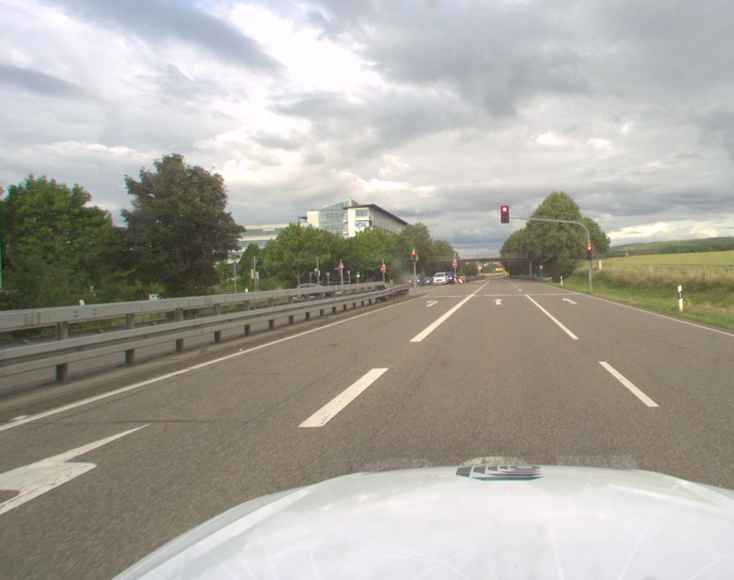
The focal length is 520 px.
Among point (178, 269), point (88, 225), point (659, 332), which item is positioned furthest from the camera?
point (88, 225)

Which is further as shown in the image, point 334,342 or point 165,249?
point 165,249

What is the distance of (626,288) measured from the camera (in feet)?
115

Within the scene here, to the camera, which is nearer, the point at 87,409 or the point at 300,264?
the point at 87,409

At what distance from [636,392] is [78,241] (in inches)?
2190

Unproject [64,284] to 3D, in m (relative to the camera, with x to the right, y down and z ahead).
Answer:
(-12.39, -0.27, 25.92)

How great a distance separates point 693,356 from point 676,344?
1.38 metres

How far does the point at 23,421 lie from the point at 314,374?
131 inches

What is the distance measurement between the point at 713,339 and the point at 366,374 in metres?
7.32

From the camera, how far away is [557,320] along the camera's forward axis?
14962 mm

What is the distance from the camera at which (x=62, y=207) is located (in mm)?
52824

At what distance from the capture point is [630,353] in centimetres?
855

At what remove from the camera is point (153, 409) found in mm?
6846

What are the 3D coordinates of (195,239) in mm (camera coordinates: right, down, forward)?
(-9368, -2961, 33050)

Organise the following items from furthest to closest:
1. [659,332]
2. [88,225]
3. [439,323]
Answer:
[88,225] > [439,323] > [659,332]

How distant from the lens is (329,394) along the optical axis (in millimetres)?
6932

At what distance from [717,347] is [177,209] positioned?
2810 centimetres

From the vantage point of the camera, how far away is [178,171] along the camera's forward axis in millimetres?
32149

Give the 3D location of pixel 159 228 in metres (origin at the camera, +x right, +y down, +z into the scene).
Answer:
(-10.41, -3.28, 30.64)

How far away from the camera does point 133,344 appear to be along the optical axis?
364 inches

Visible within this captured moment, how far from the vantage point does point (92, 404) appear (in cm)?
737

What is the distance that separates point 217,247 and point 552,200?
2159 inches

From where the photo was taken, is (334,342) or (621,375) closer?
(621,375)
